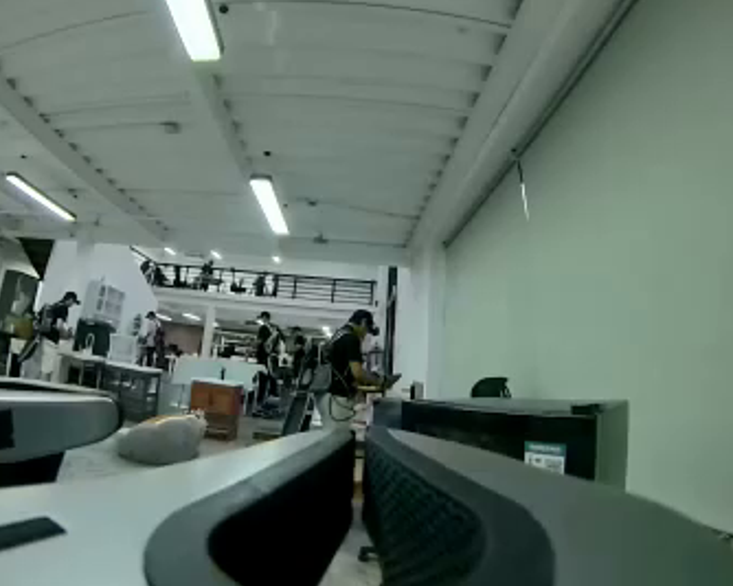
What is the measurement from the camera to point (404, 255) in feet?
14.214

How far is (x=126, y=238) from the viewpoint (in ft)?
13.723

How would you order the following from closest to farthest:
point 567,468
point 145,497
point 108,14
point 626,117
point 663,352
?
point 145,497 → point 567,468 → point 663,352 → point 626,117 → point 108,14

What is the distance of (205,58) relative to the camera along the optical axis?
1.368m

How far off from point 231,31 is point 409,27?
1.093 m

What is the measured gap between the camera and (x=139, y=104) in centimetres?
213.3

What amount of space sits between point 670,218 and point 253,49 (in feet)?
7.857

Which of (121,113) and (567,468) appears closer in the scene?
(567,468)

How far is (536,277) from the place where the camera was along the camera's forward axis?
186.7 cm

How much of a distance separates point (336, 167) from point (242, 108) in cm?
105.0

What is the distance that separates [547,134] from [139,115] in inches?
124.36

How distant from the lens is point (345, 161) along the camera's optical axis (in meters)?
2.915

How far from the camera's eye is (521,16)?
135.4 centimetres

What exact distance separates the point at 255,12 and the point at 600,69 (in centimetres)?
189.3

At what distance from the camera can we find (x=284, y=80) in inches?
78.86

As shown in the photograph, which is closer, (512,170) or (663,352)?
(663,352)

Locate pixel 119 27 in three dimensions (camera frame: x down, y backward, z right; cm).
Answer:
(-168.6, -143.8, -161.6)

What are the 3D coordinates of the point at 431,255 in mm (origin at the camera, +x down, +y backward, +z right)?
(-433, -3796, 759)

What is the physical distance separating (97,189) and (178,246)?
1339 mm

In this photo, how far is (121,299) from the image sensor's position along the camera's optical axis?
5.317 m

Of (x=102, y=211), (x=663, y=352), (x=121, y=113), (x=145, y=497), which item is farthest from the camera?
(x=102, y=211)

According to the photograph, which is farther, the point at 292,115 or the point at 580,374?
the point at 292,115

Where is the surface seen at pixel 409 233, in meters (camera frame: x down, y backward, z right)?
(-0.759, -4.158, 0.551)
